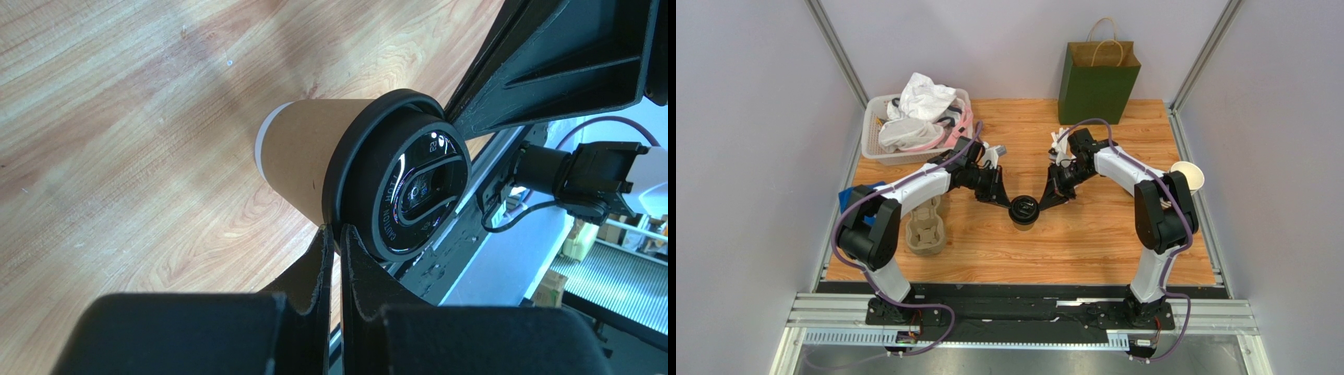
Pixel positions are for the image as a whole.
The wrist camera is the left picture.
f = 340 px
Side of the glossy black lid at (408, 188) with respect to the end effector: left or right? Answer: Right for the glossy black lid at (408, 188).
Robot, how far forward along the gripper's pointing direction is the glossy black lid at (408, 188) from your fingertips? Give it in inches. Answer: Looks like 0.6in.
